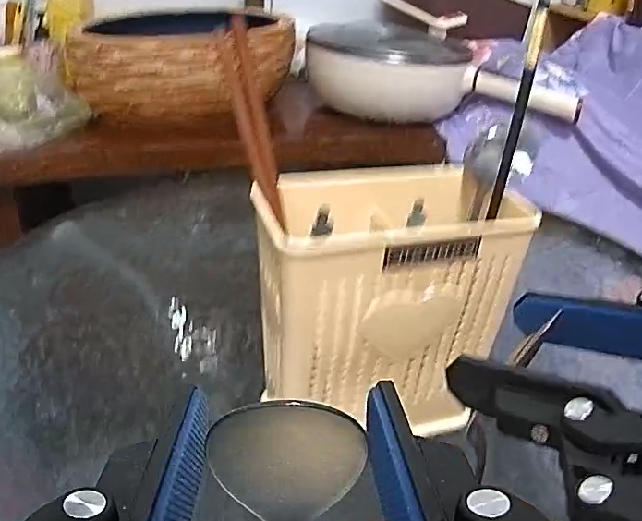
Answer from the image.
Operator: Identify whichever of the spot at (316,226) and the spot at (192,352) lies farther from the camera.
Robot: the spot at (192,352)
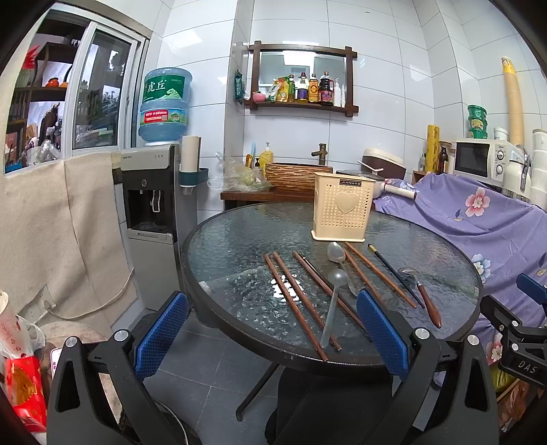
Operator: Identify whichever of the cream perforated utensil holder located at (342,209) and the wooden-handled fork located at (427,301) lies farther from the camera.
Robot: the cream perforated utensil holder
